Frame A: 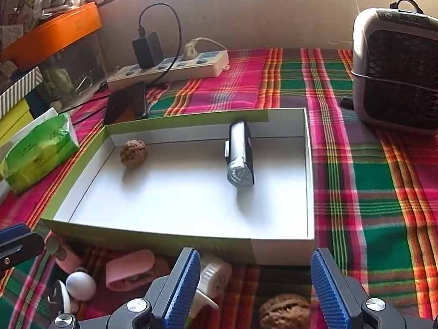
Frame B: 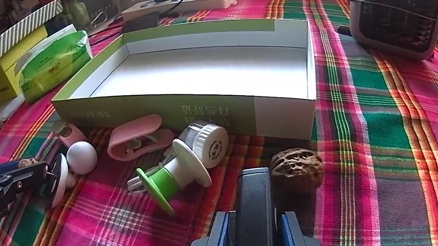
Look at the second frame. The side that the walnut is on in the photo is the right.
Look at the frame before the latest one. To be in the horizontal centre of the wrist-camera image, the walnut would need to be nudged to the right.
